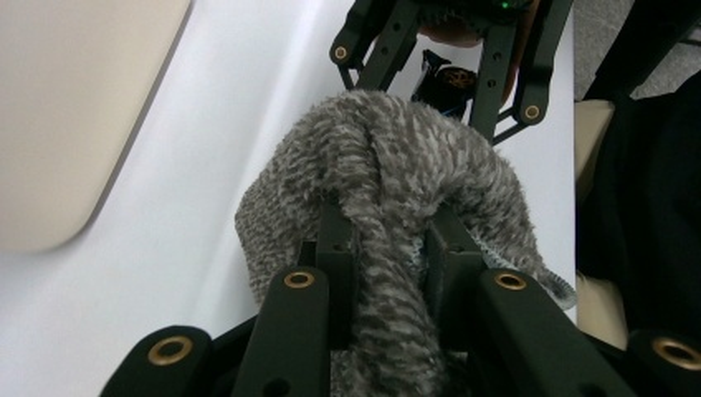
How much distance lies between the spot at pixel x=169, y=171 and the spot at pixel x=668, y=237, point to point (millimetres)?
Estimated: 383 millimetres.
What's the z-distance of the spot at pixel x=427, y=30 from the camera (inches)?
6.8 inches from the camera.
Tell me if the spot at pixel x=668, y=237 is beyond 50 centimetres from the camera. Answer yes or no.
no
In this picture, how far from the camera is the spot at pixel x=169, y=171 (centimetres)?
24.8 centimetres from the camera.
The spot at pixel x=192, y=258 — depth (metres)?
I'd say 0.228 metres.
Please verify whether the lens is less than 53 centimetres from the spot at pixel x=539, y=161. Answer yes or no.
yes
